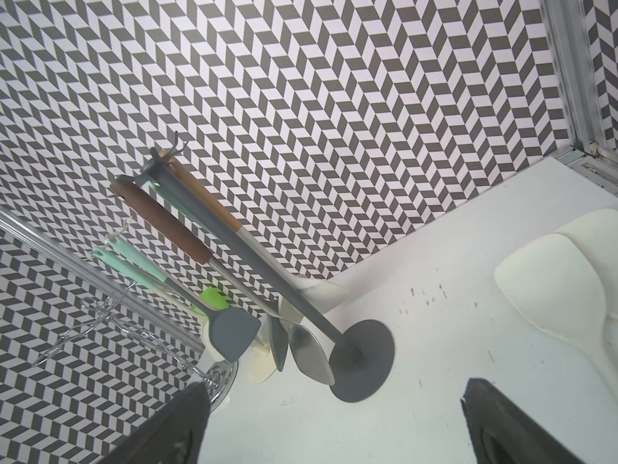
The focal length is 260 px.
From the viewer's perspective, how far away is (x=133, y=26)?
1.439 feet

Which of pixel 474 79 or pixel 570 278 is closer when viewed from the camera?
pixel 570 278

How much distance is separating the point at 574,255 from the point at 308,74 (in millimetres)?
450

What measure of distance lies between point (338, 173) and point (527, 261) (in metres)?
0.344

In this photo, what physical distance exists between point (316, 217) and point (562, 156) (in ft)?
1.485

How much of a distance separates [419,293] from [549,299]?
16.7cm

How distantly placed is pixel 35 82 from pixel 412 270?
0.770 m

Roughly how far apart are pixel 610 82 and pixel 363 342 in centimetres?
52.0

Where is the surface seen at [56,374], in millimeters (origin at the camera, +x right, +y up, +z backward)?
(-622, -328, -644)

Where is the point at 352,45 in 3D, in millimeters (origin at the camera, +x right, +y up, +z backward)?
(72, 280, -425)

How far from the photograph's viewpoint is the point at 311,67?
44.8 cm

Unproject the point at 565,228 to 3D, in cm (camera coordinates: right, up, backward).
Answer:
(33.0, 0.4, -32.6)

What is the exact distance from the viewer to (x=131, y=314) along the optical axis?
2.641 ft

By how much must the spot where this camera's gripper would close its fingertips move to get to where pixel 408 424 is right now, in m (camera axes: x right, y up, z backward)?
(0.119, -0.173, -0.224)

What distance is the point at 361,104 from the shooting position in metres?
0.472

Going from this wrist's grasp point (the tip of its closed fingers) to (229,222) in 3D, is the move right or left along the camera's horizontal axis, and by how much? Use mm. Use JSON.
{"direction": "left", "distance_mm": 101}

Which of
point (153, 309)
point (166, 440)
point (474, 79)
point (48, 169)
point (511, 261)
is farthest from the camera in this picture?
point (153, 309)

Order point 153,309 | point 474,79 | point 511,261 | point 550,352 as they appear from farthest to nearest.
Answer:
point 153,309 > point 474,79 > point 511,261 > point 550,352

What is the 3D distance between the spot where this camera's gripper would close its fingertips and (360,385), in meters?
0.352

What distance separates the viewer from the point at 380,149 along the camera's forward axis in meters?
0.510

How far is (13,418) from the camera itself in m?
0.565

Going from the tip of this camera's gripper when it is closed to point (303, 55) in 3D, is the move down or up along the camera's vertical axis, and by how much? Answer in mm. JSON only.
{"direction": "up", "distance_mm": 326}

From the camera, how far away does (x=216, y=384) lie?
0.653m

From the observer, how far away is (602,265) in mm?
286

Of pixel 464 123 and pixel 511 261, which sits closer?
pixel 511 261

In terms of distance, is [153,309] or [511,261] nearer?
[511,261]

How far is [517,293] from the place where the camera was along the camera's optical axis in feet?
1.073
